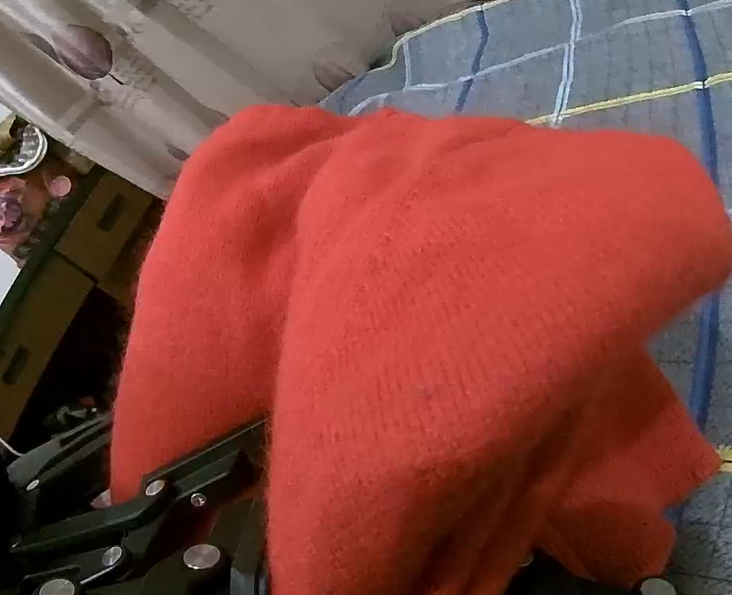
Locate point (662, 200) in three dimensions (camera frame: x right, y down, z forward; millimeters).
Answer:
(51, -17, 72)

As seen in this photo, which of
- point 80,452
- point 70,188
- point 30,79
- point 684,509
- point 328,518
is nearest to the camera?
point 328,518

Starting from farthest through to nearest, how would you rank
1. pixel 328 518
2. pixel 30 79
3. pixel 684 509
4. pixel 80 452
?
1. pixel 30 79
2. pixel 80 452
3. pixel 684 509
4. pixel 328 518

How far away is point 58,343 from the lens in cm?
101.4

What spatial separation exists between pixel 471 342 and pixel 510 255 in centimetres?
1.6

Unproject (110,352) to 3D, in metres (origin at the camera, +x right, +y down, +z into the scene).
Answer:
(-0.681, 0.136, 1.178)

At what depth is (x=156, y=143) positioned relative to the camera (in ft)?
3.048

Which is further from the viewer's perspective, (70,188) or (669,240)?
(70,188)

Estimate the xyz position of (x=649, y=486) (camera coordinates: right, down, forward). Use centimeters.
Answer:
(6.2, 4.0, 8.8)

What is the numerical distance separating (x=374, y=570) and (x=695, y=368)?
5.98 inches

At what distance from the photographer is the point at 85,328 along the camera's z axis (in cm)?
110.7

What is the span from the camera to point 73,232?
3.316ft

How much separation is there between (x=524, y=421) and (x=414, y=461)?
0.64 inches

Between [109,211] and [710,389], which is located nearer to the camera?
[710,389]

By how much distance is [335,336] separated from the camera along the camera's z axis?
0.082 metres

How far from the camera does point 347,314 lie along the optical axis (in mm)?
82

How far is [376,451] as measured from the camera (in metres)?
0.068

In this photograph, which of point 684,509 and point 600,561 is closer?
point 600,561

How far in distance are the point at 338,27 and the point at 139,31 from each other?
33.9 cm

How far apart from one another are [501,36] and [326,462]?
0.479 m

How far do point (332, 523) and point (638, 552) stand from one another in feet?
0.227

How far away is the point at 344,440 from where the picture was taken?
0.236ft

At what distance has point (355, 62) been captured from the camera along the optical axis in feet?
2.083
